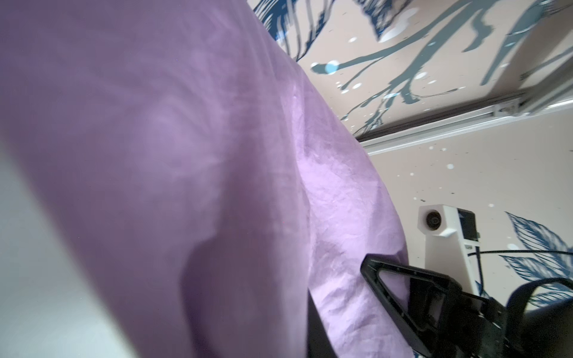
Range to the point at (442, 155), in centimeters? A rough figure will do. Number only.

54

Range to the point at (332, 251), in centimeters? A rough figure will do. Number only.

16

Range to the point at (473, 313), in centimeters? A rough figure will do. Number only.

16

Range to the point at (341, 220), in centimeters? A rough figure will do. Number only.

16

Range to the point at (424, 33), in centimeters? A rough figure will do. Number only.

24

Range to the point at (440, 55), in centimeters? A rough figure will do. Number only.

29

